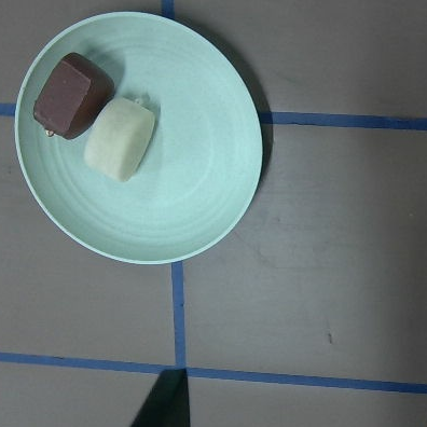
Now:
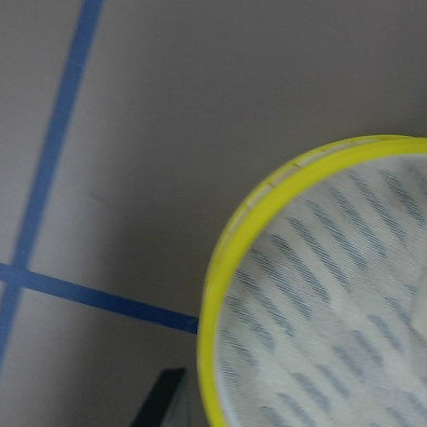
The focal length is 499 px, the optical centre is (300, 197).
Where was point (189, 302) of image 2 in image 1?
out of view
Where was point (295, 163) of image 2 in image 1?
out of view
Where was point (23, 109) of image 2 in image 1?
out of view
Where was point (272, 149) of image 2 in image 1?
out of view
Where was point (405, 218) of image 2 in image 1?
out of view
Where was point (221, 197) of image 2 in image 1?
out of view
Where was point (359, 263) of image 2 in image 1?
out of view
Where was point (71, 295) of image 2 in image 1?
out of view
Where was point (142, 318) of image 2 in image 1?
out of view
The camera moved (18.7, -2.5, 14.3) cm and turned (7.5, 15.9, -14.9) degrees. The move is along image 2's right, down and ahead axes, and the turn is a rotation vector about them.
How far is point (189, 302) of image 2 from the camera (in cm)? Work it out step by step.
In image 1: out of view, so can't triangulate
Depth ≈ 29.6 cm
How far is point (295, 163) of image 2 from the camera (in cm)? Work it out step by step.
In image 1: out of view, so can't triangulate
Depth ≈ 28.4 cm
